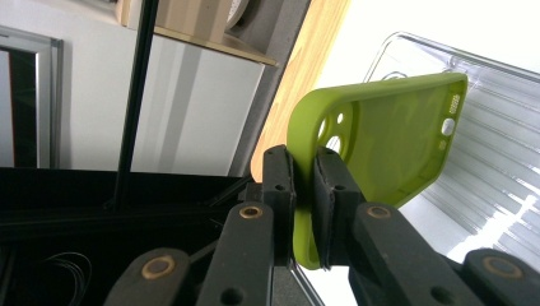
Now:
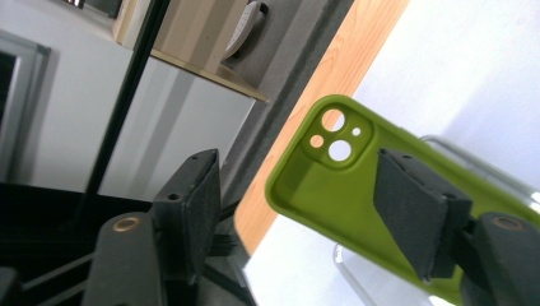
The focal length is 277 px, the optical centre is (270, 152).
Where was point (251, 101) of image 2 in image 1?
[261, 66]
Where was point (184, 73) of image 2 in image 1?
[190, 47]
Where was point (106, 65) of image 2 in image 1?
[116, 50]
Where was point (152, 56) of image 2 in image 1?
[157, 34]
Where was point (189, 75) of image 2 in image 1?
[196, 49]
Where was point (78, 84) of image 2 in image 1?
[94, 72]
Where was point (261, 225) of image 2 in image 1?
hidden
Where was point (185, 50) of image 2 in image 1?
[188, 23]
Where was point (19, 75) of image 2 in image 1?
[41, 71]
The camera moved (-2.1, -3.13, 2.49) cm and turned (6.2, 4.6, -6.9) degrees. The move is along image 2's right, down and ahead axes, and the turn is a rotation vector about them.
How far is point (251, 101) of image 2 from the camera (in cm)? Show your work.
Match in image 1: (261, 66)
Lens distortion: small
Corrected for the turn = (261, 66) rotated by (-6.2, -4.6, 6.9) degrees = (248, 96)
Shift in y = 96 − 101 = -5 px, too small to triangulate
Estimated depth ≈ 143.6 cm
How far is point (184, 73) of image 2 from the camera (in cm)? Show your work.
Match in image 1: (190, 47)
Lens distortion: small
Corrected for the turn = (190, 47) rotated by (-6.2, -4.6, 6.9) degrees = (180, 68)
Shift in y = 68 − 73 = -5 px, too small to triangulate
Estimated depth ≈ 119.1 cm
